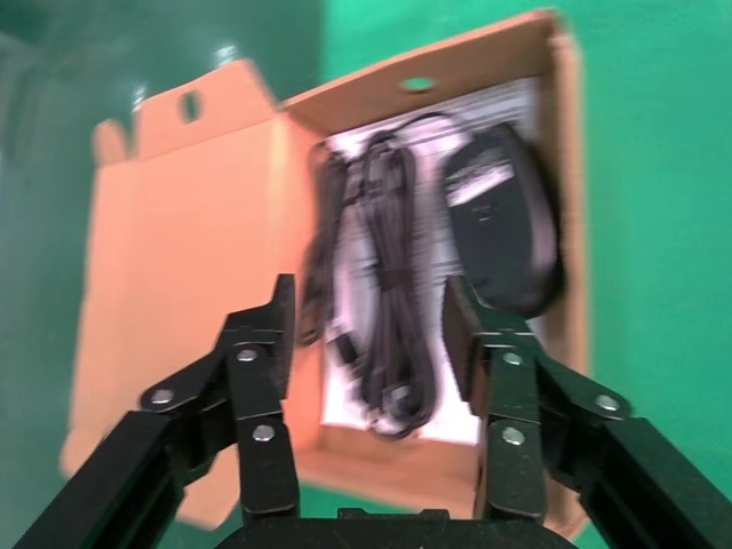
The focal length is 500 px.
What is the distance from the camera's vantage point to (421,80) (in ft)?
0.890

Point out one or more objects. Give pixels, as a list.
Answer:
- black mouse [503, 217]
- black data cable [387, 286]

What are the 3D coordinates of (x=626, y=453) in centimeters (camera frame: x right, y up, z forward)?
(4.7, -3.3, 9.2)

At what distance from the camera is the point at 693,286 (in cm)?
21.9

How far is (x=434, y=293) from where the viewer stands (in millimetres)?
287

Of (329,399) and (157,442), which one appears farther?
(329,399)

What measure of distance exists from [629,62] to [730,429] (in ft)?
0.553

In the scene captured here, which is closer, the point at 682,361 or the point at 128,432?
the point at 128,432

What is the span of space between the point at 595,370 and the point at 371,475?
13.8 centimetres

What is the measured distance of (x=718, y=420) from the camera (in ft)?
0.706

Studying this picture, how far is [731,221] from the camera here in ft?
0.696

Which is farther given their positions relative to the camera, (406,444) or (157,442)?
(406,444)

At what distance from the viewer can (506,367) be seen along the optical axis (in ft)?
0.371

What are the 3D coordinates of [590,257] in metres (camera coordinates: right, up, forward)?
(0.108, 0.008, 0.245)

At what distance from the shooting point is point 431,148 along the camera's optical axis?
0.293m

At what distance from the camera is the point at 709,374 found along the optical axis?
0.216m

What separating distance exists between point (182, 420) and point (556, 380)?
81 mm
